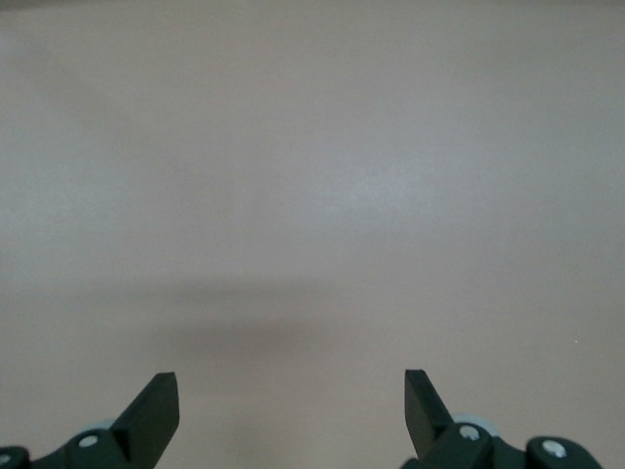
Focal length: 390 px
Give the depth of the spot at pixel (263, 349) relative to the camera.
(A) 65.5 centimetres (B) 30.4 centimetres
A

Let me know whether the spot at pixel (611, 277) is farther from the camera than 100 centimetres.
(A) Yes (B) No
B

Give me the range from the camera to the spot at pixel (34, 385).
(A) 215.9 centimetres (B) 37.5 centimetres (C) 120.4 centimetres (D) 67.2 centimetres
D

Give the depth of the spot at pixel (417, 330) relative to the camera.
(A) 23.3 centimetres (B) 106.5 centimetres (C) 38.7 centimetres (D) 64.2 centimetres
D

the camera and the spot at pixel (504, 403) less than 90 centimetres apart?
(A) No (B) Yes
B

